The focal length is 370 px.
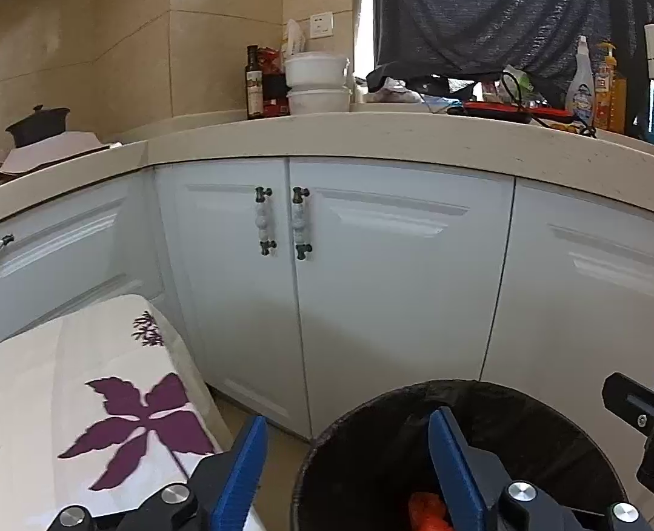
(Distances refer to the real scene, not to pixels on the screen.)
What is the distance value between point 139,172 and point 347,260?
528mm

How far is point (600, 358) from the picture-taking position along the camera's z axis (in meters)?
0.38

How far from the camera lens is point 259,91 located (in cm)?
94.2

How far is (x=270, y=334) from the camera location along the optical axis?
742 mm

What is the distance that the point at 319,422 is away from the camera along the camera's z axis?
2.531 ft

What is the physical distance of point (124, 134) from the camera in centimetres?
98.0

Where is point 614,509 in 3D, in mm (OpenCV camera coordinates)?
(66, 52, 51)

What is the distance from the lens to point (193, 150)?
66.1 cm

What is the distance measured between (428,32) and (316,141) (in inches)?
27.99

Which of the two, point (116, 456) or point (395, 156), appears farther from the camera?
point (395, 156)

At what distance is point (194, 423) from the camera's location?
212mm

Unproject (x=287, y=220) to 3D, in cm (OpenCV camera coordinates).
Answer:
(-6.5, -7.5, 61.1)

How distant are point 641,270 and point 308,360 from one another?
0.59 meters

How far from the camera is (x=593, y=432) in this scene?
407mm

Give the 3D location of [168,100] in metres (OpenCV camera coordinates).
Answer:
(-0.407, -0.442, 0.836)

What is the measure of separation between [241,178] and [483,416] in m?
0.53

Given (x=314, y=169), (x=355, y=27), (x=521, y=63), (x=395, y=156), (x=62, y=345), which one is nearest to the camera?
(x=62, y=345)

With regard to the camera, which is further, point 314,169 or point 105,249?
point 105,249

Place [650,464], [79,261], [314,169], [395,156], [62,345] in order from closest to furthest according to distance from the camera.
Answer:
[650,464]
[62,345]
[395,156]
[314,169]
[79,261]

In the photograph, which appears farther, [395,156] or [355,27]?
[355,27]

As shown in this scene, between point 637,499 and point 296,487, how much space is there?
0.62m

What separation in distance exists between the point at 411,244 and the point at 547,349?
0.778 ft

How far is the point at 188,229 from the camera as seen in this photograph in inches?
30.52
